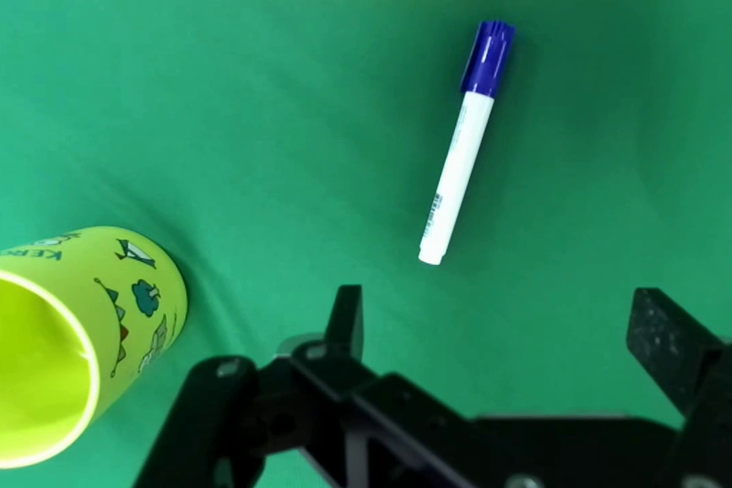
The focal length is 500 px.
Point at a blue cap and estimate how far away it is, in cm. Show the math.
Pixel: (486, 63)
Edges: (471, 53), (504, 63)
Size in the image = sqrt((504 - 471)^2 + (63 - 53)^2) = 34 px
True size ≈ 1.9 cm
Distance from the camera = focal length * true size / size in the image = 500 * 1.9 / 34 = 27.9 cm
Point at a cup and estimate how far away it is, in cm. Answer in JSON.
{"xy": [79, 293], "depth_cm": 20.3}
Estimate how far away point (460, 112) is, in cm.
26.6
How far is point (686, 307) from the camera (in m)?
0.309
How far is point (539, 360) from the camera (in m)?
0.312
